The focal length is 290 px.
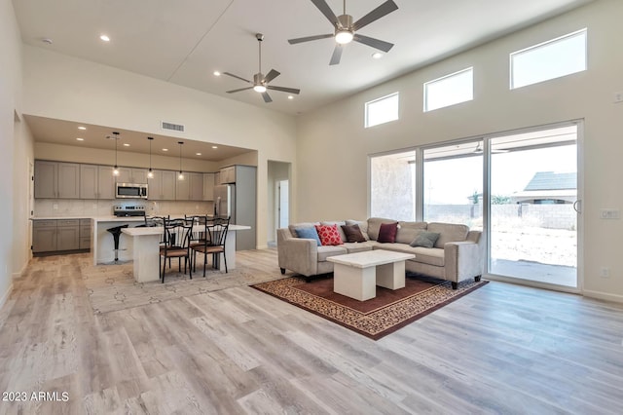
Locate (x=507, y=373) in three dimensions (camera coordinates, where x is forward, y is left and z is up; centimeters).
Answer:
(210, -142, -120)

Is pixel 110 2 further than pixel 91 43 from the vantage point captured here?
No

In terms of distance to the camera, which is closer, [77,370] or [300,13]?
[77,370]

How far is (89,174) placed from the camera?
7.45 meters

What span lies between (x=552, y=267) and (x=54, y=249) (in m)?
9.92

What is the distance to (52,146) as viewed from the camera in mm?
7066

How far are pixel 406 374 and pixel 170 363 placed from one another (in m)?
1.77

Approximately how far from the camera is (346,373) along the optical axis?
209 cm

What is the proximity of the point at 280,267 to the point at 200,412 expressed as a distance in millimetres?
3401

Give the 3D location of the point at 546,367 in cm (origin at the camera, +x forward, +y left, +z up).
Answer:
(217, -177, -120)

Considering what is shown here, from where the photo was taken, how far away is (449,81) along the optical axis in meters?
5.41

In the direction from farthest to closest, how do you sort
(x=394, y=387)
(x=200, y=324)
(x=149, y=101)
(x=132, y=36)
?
(x=149, y=101), (x=132, y=36), (x=200, y=324), (x=394, y=387)

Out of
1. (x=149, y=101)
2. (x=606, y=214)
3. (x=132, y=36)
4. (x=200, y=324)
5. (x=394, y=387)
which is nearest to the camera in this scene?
(x=394, y=387)

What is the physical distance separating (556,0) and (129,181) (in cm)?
945

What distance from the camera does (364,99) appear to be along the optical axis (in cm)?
679

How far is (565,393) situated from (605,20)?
4615 millimetres

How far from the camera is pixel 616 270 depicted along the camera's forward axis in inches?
146

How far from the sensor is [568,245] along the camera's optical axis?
414 centimetres

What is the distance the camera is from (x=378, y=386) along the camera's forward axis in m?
1.95

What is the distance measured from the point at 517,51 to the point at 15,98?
7.43 meters

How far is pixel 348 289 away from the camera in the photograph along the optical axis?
379cm

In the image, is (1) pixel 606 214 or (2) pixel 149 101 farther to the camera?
(2) pixel 149 101

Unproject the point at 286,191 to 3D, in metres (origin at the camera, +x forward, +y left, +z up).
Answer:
(9.81, 0.84, 0.54)
